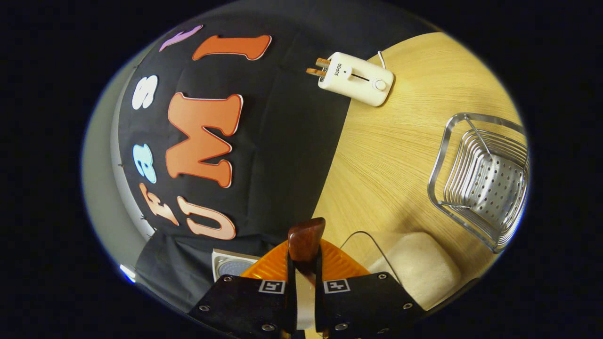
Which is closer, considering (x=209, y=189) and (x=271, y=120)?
(x=271, y=120)

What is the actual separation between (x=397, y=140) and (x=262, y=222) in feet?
2.063

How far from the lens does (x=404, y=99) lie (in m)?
0.247

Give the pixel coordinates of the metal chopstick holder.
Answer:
(485,183)

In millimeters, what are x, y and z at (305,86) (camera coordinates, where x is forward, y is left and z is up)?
(427, -10, 325)

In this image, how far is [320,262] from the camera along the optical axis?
0.285 ft

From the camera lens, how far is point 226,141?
444 mm

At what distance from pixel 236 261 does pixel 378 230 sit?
17.94 inches

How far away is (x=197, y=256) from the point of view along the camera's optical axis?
0.722 metres

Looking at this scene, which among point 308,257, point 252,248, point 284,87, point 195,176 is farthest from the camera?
point 252,248

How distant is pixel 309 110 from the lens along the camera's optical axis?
0.473 metres

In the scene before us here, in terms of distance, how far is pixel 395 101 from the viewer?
11.11 inches

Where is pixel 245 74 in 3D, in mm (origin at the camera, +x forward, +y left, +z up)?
(355, 181, 357)

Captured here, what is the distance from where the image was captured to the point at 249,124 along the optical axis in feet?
1.444

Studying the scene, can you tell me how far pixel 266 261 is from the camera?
3.50 inches

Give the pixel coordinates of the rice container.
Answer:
[417, 263]

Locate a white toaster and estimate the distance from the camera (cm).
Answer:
(355, 77), 25.5 cm

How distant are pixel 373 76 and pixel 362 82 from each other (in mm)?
39

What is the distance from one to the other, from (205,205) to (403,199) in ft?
2.277

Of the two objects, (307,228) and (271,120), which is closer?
(307,228)
